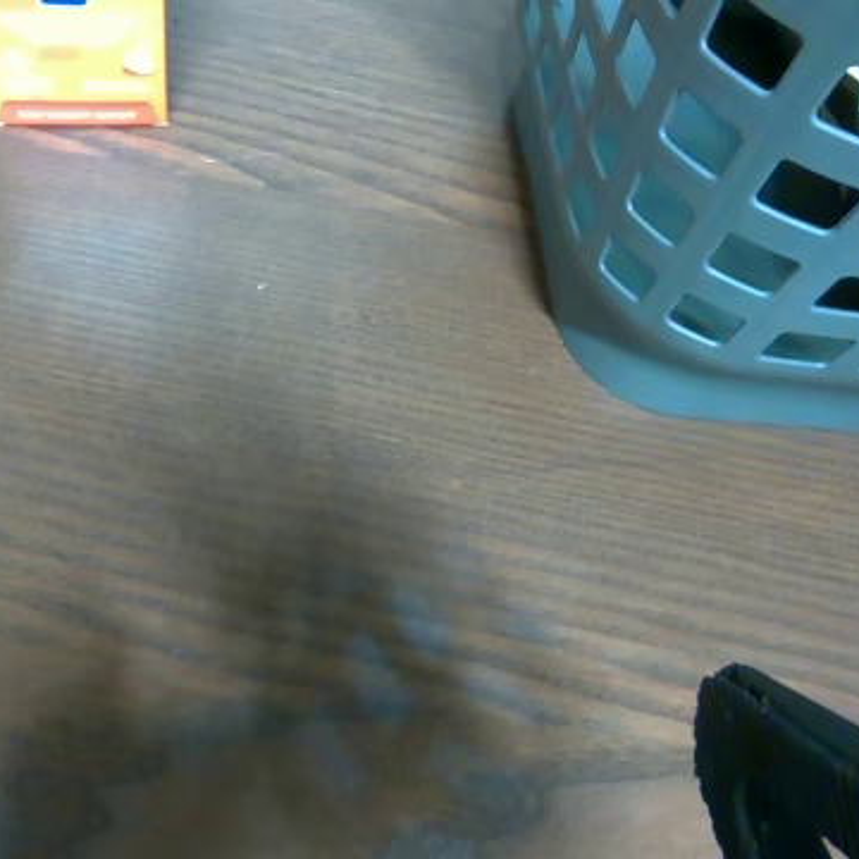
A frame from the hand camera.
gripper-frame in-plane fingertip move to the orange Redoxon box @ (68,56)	Left 8.9 cm, up 7.1 cm
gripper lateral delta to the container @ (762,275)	Right 12.3 cm
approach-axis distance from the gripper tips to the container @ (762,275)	14.1 cm
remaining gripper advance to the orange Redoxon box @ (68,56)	23.0 cm
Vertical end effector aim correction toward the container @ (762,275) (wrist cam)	Up
